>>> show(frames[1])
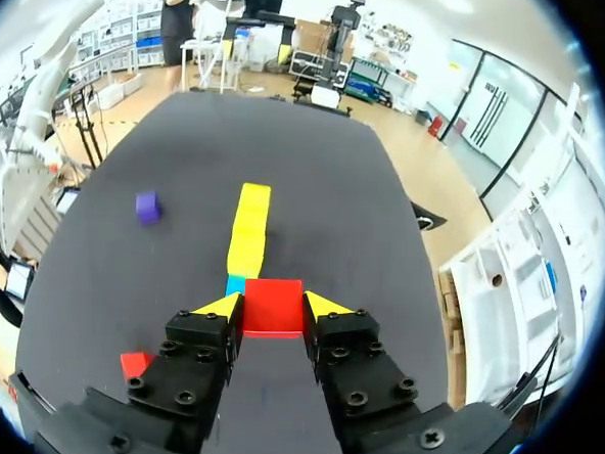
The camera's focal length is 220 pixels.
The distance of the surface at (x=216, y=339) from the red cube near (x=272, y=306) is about forty-four millimetres.
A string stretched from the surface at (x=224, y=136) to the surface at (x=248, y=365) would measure four hundred twenty-four millimetres.
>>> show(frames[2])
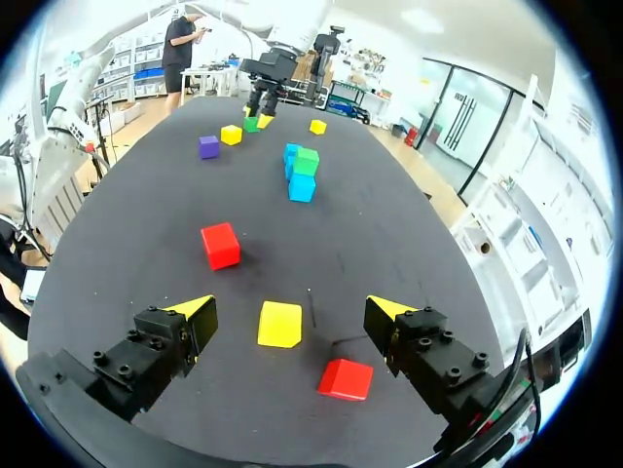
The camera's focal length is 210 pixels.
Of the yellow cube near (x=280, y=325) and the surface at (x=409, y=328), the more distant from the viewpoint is the yellow cube near (x=280, y=325).
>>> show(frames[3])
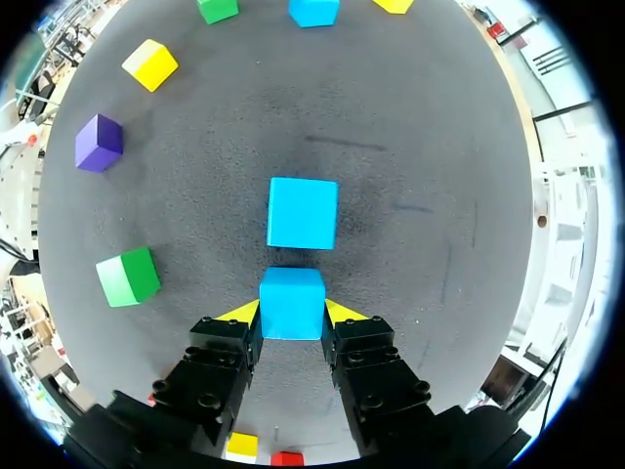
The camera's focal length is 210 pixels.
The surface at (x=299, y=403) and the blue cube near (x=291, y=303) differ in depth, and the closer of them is the blue cube near (x=291, y=303).
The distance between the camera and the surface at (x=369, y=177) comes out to one hundred nineteen millimetres.
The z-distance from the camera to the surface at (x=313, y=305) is eighty-six millimetres.
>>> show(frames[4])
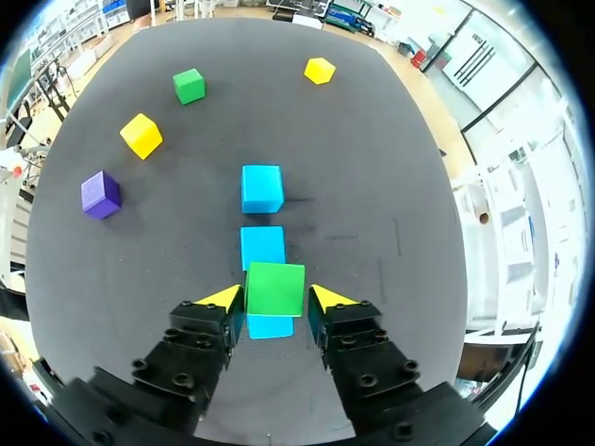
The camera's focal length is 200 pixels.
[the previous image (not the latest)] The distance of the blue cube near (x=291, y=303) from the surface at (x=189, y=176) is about ninety-five millimetres.
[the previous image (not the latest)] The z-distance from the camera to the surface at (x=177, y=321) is one hundred fifteen millimetres.
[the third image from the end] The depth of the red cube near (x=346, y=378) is one hundred seventeen millimetres.
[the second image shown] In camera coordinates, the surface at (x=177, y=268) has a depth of one hundred seventy-seven millimetres.
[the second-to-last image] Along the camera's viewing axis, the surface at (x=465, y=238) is one hundred twenty-seven millimetres out.
